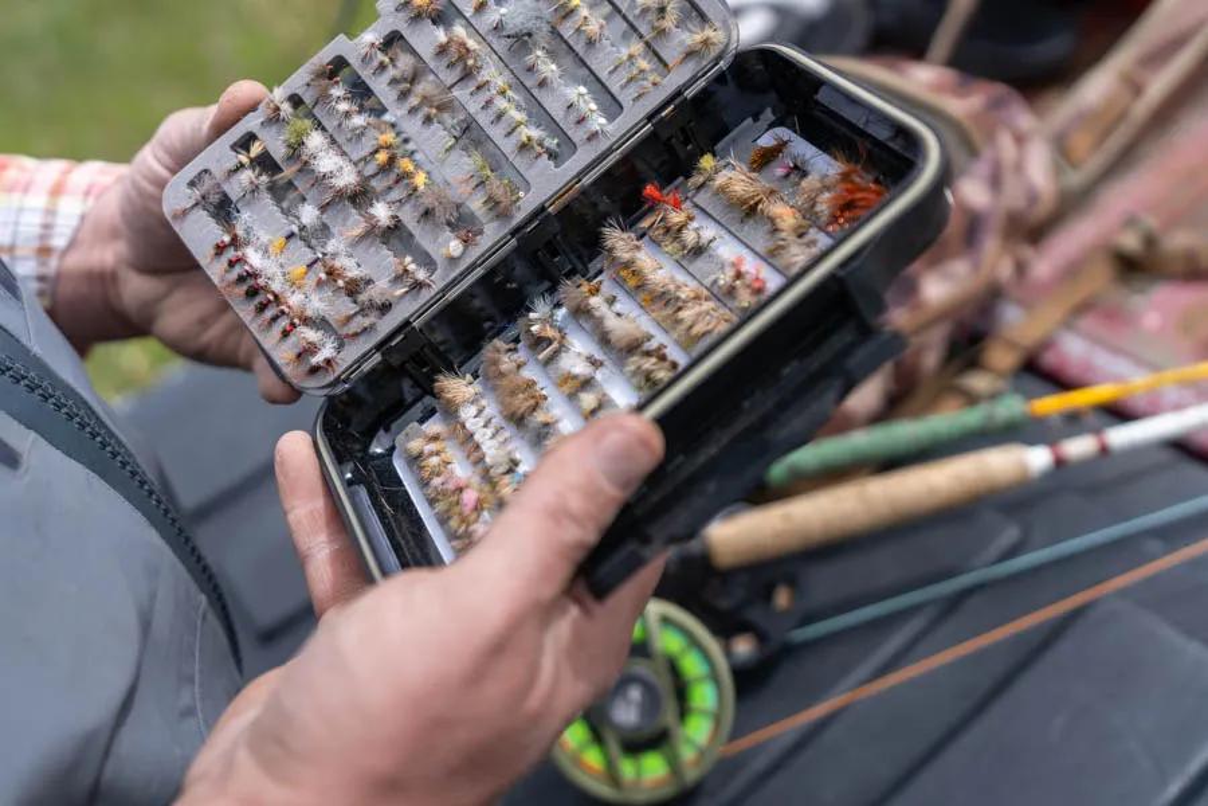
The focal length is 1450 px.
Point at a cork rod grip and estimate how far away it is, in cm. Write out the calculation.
Pixel: (863, 507)
Opposite edges: (708, 550), (1027, 461)
Size in pixels = sqrt((1027 - 708)^2 + (550 - 461)^2) = 331 px
Actual size: about 15.5 cm
Depth = focal length * actual size / size in pixels = 1450 * 15.5 / 331 = 67.9 cm
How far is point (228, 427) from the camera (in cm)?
86.8
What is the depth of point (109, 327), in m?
0.767
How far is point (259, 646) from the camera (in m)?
0.761
